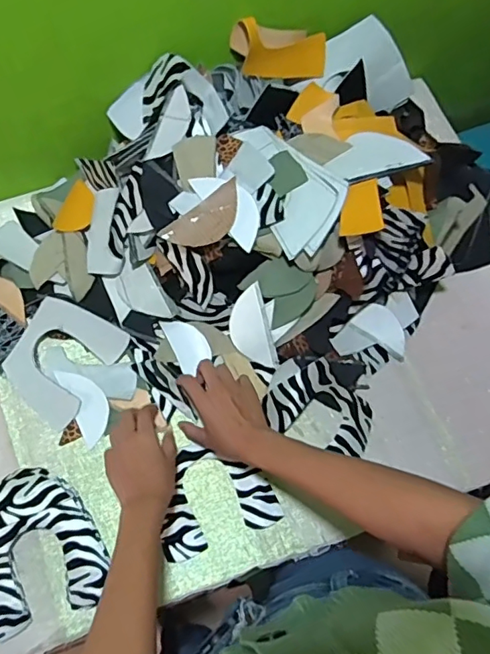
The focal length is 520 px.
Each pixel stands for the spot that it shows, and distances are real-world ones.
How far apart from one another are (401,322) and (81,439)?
0.46m

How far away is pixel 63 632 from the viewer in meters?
0.57

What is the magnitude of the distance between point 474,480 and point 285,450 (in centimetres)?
28.9

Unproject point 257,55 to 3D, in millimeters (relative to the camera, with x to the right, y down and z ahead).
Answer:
(13, -345, 674)

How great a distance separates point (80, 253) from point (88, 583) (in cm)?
40.7

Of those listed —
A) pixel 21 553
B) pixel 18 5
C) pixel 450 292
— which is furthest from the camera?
pixel 450 292

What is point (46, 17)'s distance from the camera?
55.2 centimetres

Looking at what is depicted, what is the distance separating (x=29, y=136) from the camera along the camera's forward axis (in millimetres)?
692

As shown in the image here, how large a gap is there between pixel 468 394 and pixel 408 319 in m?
0.12

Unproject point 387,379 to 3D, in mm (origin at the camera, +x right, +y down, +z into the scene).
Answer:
(187, 70, 726)

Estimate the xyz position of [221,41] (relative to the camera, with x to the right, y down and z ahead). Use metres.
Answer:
(-0.032, -0.359, 0.662)

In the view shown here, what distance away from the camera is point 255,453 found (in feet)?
1.86

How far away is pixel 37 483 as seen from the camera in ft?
2.01

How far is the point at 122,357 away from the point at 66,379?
0.252 ft

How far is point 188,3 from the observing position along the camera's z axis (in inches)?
23.39

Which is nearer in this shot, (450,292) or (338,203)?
(338,203)

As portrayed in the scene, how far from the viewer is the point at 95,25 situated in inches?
22.92

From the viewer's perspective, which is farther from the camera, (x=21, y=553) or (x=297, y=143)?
(x=297, y=143)

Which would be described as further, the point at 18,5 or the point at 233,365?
the point at 233,365

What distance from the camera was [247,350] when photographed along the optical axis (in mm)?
689

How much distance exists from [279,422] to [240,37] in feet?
1.58

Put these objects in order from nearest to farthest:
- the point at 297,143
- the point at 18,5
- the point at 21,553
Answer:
the point at 18,5 → the point at 21,553 → the point at 297,143

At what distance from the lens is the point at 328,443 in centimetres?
68.6
